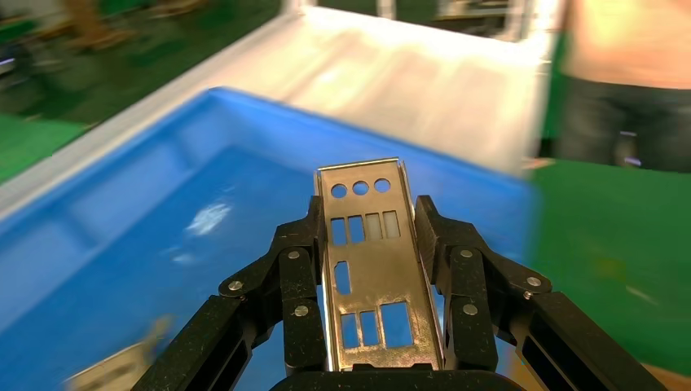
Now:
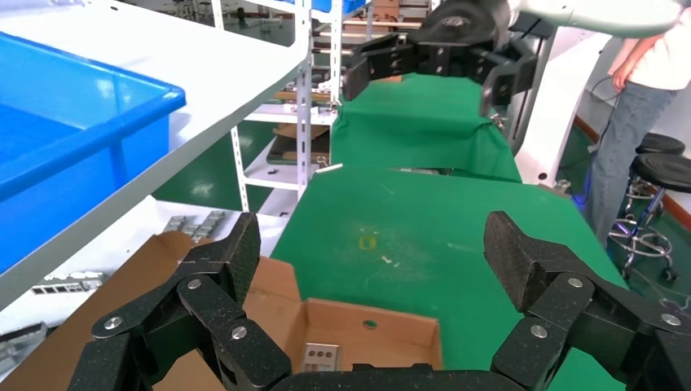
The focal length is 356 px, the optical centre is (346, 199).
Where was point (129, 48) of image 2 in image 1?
[366, 72]
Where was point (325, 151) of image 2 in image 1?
hidden
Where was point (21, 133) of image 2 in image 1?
hidden
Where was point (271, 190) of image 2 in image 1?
hidden
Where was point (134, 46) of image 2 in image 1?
[368, 68]
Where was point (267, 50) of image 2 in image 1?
[495, 55]
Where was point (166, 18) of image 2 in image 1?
[378, 21]
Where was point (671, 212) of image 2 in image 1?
out of view
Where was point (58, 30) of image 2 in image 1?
[301, 59]
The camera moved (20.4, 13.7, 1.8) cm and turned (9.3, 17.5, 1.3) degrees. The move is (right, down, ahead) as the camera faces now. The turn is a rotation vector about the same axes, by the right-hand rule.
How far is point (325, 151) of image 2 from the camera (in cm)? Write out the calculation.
Same point in image 1: hidden, so can't triangulate
Estimated depth ≈ 161.1 cm
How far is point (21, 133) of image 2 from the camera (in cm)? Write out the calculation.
Same point in image 1: hidden, so can't triangulate
Estimated depth ≈ 33.1 cm
